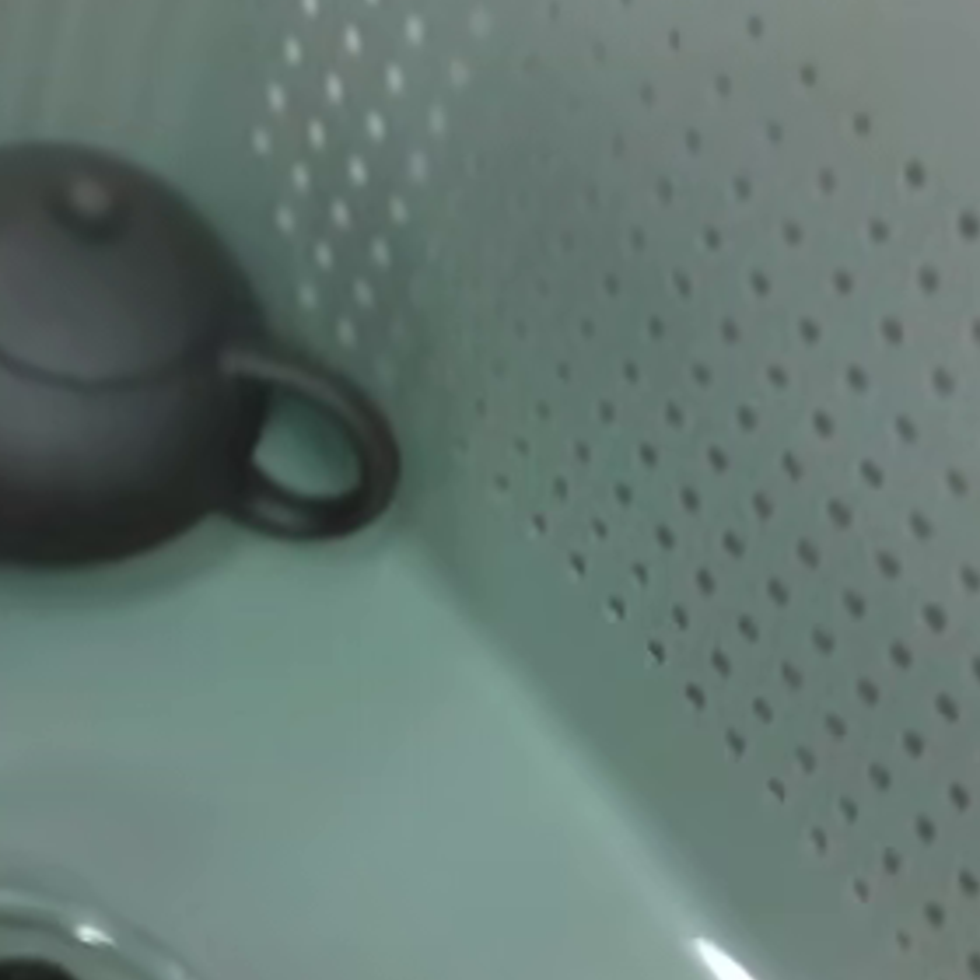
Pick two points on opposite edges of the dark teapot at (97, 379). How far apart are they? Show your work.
Physical span ~ 7.3 cm
Endpoints: (91, 150), (103, 559)
Apparent span = sqrt((103 - 91)**2 + (559 - 150)**2) = 409 px
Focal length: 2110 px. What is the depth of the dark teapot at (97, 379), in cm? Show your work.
Distance from the camera = focal length * physical span / apparent span = 2110 * 7.3 / 409 = 37.7 cm
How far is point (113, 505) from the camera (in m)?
0.360
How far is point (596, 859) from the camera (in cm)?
37.7
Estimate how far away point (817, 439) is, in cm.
31.4
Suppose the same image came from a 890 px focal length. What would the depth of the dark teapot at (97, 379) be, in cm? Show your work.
Distance from the camera = focal length * physical span / apparent span = 890 * 7.3 / 409 = 15.9 cm
